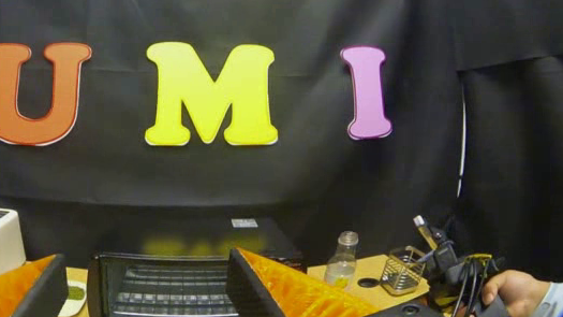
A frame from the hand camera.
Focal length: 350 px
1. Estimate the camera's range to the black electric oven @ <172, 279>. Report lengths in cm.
About 63.3 cm
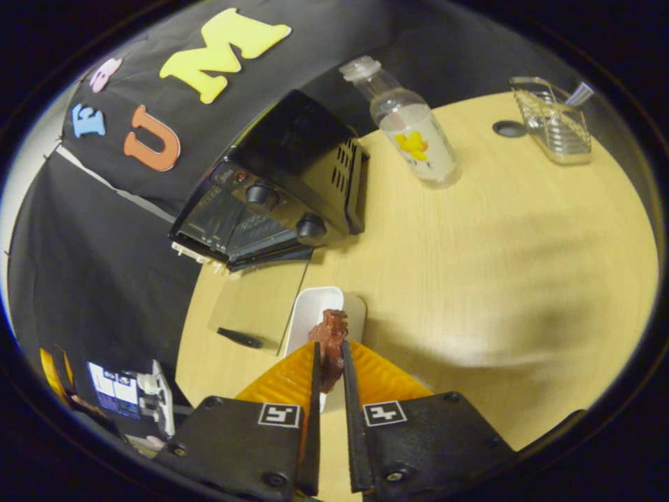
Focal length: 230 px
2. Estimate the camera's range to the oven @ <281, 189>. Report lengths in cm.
About 20.9 cm
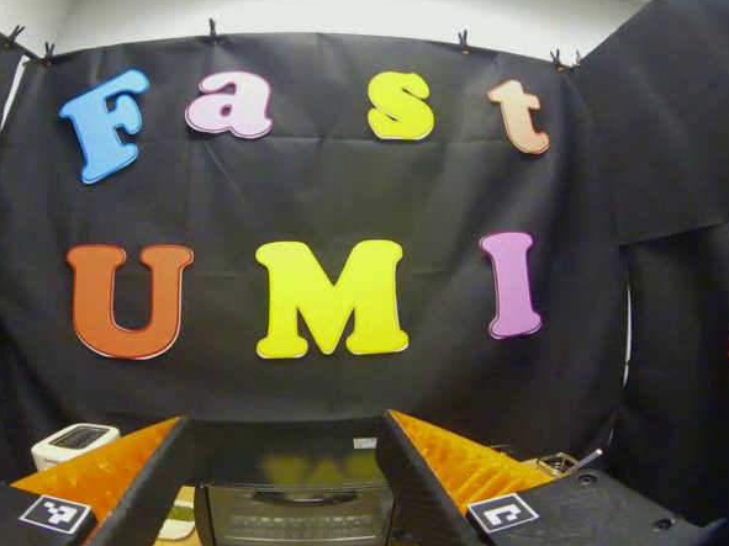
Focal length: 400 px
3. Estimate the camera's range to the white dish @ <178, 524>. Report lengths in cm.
About 51.2 cm
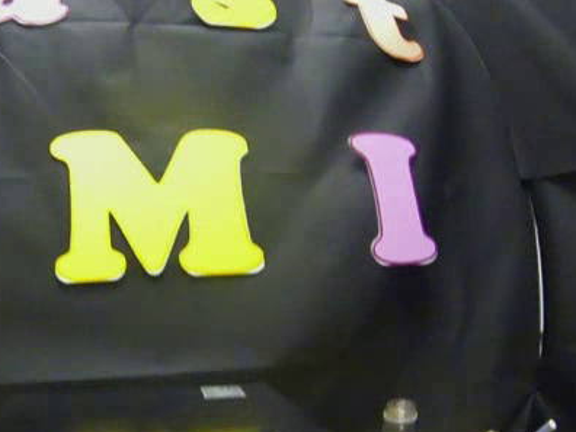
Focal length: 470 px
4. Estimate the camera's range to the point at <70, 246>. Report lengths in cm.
About 65.9 cm
